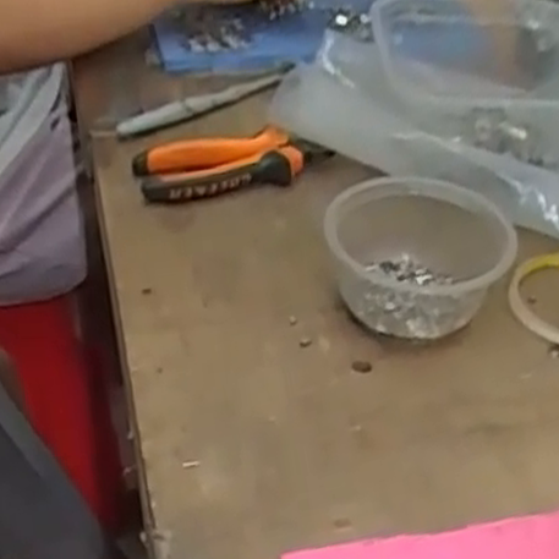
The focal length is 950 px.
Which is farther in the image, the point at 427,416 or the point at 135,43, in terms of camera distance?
the point at 135,43

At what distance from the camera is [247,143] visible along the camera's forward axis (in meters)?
0.704

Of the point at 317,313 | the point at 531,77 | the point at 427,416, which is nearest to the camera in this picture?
the point at 427,416

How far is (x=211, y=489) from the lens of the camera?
0.500 metres

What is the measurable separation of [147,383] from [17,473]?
0.386 metres

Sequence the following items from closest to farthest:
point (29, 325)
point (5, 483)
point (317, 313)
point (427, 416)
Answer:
point (427, 416) < point (317, 313) < point (5, 483) < point (29, 325)

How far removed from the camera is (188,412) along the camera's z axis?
539mm

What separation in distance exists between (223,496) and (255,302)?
0.510 feet

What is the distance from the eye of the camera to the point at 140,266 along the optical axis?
63.0 centimetres

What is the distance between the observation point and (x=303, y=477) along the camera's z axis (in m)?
0.503

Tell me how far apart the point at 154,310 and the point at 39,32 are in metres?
0.266

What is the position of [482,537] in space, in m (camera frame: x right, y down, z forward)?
(0.103, 0.130, 0.466)

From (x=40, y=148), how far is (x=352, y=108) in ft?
1.198

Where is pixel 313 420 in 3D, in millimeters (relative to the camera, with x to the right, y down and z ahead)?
(19, 80, 535)

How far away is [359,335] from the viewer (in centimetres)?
59.7

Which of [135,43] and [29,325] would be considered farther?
[29,325]

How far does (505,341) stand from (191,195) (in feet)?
0.804

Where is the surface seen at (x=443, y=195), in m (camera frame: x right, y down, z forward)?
(0.105, -0.053, 0.612)

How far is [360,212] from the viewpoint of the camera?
61.5 cm

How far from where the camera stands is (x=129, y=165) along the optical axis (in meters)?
0.713

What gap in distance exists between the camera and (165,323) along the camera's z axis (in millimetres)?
586

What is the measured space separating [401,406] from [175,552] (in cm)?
15.8

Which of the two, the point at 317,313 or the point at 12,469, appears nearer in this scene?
the point at 317,313
